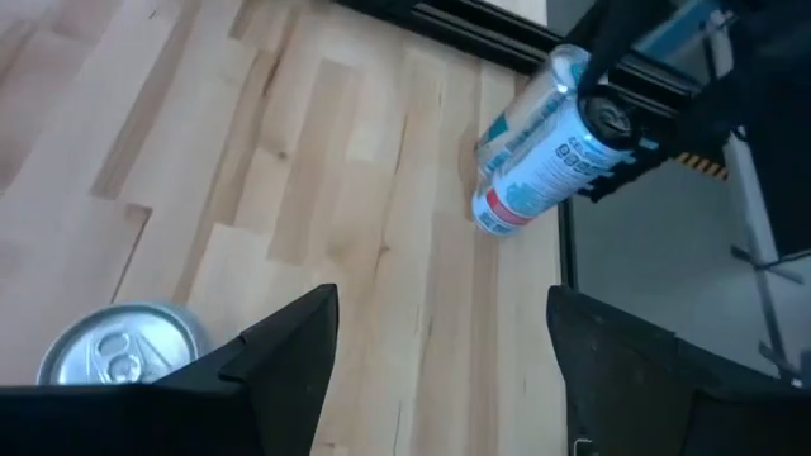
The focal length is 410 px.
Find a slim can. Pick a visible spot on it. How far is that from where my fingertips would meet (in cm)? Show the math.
Where the fingertips would meet: pixel (447, 304), depth ≈ 11.0 cm
Slim can: pixel (553, 82), depth ≈ 31.9 cm
Ahead = object depth - fingertip depth = 31.9 - 11.0 = 20.9 cm
Right of the fingertips ≈ 10.2 cm
Down from the fingertips ≈ -13.6 cm
Straight-line distance = √(ahead² + right² + down²) = √(20.9² + 10.2² + (-13.6)²) = 26.9 cm
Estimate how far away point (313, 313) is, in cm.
8.5
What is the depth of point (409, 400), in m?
0.32
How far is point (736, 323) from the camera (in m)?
1.68
